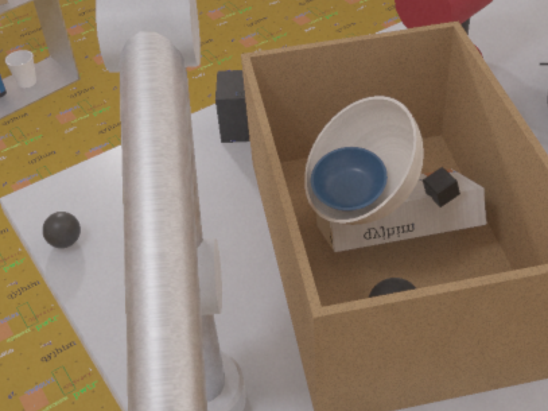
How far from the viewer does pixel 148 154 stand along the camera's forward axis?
0.521 m

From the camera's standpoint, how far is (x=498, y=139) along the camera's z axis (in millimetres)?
832

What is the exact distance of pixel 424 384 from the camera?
728 mm

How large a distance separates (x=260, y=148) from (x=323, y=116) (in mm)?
149

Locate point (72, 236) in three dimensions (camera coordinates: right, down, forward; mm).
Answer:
(-232, 35, 904)

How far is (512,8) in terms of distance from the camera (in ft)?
4.056

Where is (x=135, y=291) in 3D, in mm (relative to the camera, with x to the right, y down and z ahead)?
(-86, 53, 488)

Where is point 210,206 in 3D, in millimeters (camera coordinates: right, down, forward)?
(-78, 1, 960)

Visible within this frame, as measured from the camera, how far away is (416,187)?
86.8cm

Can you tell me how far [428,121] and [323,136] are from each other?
0.223 metres

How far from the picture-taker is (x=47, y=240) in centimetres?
90.4

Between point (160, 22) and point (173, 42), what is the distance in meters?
0.016

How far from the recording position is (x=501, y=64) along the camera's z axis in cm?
113.3

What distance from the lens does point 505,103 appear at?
0.800m

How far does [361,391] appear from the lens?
0.715 meters
